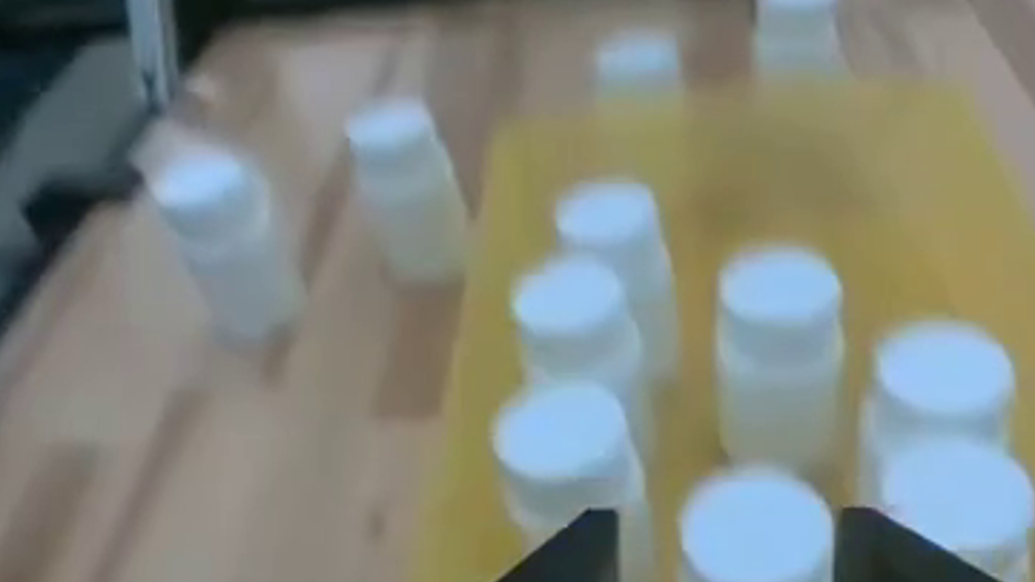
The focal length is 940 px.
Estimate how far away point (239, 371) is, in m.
0.39
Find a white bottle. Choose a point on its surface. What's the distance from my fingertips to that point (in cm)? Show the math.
Where the fingertips would meet: pixel (731, 543), depth ≈ 10.9 cm
White bottle: pixel (781, 345), depth ≈ 27.1 cm
Ahead = object depth - fingertip depth = 27.1 - 10.9 = 16.2 cm
Right of the fingertips ≈ 3.0 cm
Down from the fingertips ≈ -3.0 cm
Total distance = √(ahead² + right² + down²) = √(16.2² + 3.0² + (-3.0)²) = 16.7 cm
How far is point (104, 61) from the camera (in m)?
0.63
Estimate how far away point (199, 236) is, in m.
0.36
